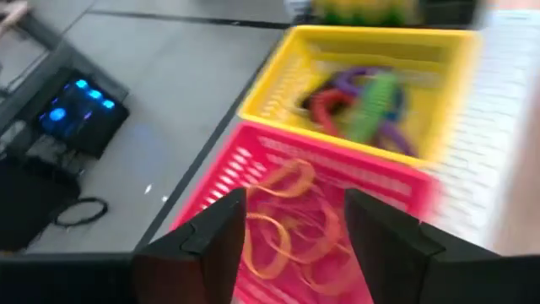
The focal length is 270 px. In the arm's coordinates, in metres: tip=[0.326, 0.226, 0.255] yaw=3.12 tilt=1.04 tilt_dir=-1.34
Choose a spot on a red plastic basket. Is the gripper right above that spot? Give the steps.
Red plastic basket: at (261, 146)
Spot straight below the gripper: (351, 269)
Offset right in the image: about -0.053 m
Offset up in the image: about 0.100 m
Image right, in the arm's axes = (cos(yaw), sin(yaw)) = (cos(3.12), sin(3.12)) = (-1.000, 0.022)
Image up, in the arm's axes = (-sin(yaw), cos(yaw)) = (-0.022, -1.000)
Move = offset right * image right + offset up * image up = -0.053 * (-1.000, 0.022) + 0.100 * (-0.022, -1.000) = (0.051, -0.101) m
New position = tip + move = (0.326, 0.226) + (0.051, -0.101) = (0.377, 0.125) m
Distance to move = sqrt(0.051^2 + (-0.101)^2) = 0.113 m
Lined up (within 0.02 m)? 0.113 >= 0.02, so no
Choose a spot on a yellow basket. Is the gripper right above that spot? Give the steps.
Yellow basket: at (428, 54)
Spot straight below the gripper: (351, 269)
Offset right in the image: about 0.094 m
Offset up in the image: about 0.143 m
Image right, in the arm's axes = (cos(yaw), sin(yaw)) = (cos(3.12), sin(3.12)) = (-1.000, 0.022)
Image up, in the arm's axes = (-sin(yaw), cos(yaw)) = (-0.022, -1.000)
Move = offset right * image right + offset up * image up = 0.094 * (-1.000, 0.022) + 0.143 * (-0.022, -1.000) = (-0.097, -0.141) m
New position = tip + move = (0.326, 0.226) + (-0.097, -0.141) = (0.229, 0.085) m
Distance to move = sqrt((-0.097)^2 + (-0.141)^2) = 0.171 m
Lined up (within 0.02 m)? 0.171 >= 0.02, so no
